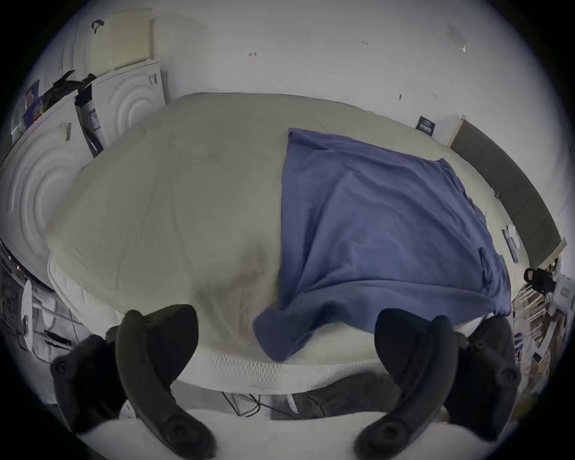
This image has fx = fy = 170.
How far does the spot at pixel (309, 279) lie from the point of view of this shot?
178 mm
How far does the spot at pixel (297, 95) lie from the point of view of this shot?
824 mm
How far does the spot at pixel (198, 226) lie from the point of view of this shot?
199 mm
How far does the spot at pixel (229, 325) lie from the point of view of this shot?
145 mm
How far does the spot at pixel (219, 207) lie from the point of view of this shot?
220 mm
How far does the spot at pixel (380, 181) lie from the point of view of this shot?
277 mm
